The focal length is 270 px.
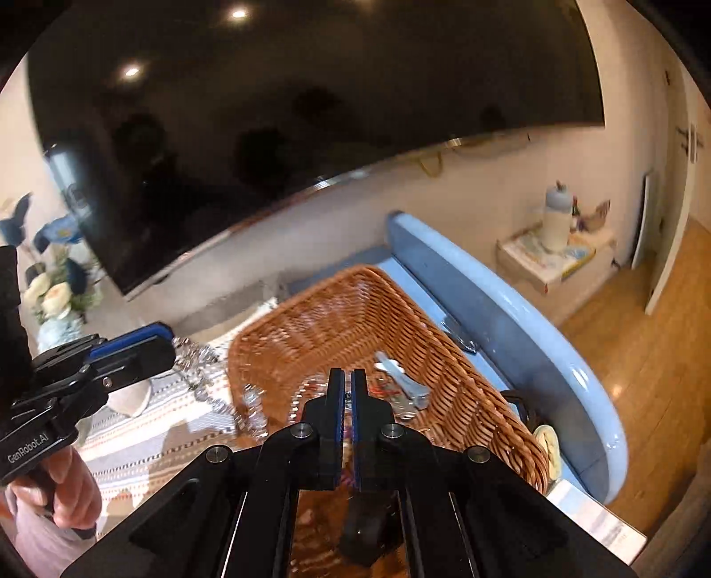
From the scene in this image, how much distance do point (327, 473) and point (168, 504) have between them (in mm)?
44

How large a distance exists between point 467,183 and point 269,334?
41.6 centimetres

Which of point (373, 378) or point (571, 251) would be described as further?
point (571, 251)

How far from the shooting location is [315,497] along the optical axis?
18.9 centimetres

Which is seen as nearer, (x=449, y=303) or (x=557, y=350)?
(x=557, y=350)

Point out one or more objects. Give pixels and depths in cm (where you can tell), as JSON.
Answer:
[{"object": "large dark screen", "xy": [311, 111], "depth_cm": 22.1}, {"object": "patterned cloth", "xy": [147, 445], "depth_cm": 29.0}, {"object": "blue rail", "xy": [511, 320], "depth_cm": 19.1}, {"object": "strand", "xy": [209, 378]}]

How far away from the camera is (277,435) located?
7.4 cm

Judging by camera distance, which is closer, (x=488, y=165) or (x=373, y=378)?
(x=373, y=378)

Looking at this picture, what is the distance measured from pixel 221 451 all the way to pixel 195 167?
0.854 ft

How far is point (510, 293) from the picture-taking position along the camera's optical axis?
0.667 feet

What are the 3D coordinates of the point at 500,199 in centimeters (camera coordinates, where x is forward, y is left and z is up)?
(47.4, -31.0, 21.5)

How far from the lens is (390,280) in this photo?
27.2 cm

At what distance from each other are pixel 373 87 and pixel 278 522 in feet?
1.077

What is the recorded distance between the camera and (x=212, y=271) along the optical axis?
1.280 ft

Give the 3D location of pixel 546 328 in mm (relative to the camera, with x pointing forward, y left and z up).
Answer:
(169, -150, -18)

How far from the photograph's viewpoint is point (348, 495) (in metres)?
0.183

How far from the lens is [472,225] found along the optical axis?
495 mm

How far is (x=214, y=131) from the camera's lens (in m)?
0.202
